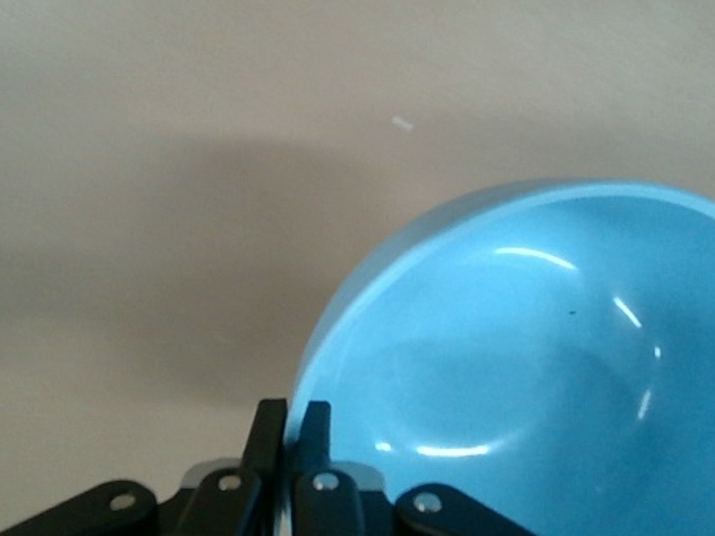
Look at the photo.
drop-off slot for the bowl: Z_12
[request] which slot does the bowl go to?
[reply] Z_12
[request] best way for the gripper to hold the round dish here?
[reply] pinch it by the rim
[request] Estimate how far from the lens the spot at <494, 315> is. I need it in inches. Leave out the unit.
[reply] 7
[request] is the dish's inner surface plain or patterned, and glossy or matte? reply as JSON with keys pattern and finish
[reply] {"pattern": "plain", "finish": "glossy"}
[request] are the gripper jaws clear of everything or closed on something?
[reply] The jaws are closed on the rim of the bowl.
